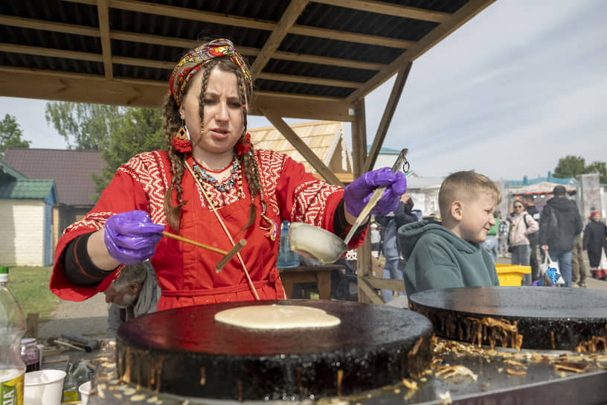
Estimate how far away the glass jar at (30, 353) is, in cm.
165.2
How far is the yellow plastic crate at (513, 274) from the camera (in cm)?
276.2
